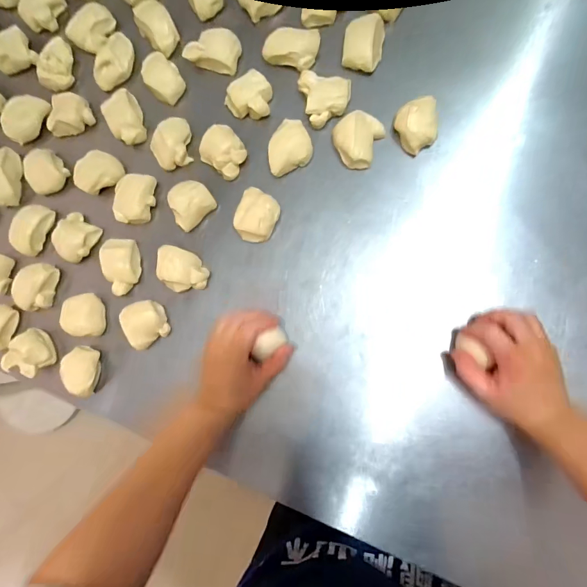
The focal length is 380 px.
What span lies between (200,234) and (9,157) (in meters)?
0.32

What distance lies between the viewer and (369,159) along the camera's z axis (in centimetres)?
49.8

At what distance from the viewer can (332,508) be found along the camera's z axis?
0.48 meters

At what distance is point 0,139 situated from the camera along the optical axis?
0.60 metres

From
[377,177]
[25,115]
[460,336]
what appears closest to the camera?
[460,336]

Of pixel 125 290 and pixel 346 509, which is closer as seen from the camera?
pixel 346 509

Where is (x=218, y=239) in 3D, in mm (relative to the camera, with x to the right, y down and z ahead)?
(-107, -76, 536)

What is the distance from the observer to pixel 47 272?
0.54 m

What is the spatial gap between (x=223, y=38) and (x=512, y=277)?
506mm

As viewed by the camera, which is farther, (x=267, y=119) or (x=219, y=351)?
(x=267, y=119)

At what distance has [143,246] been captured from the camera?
0.55 metres

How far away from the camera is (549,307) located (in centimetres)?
46.6

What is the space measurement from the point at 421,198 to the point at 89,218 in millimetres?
479

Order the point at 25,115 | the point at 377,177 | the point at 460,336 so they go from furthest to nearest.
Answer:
the point at 25,115 → the point at 377,177 → the point at 460,336

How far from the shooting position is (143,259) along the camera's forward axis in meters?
0.55

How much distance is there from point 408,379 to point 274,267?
0.750ft

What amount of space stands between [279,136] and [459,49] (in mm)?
302

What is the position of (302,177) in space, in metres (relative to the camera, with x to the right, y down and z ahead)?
(0.012, -0.161, 0.522)

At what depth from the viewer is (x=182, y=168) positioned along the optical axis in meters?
0.55

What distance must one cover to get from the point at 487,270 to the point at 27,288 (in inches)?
24.29

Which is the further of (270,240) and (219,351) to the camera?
(270,240)

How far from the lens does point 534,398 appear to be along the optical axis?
15.28 inches

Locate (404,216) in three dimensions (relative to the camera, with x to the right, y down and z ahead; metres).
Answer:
(0.147, -0.102, 0.501)
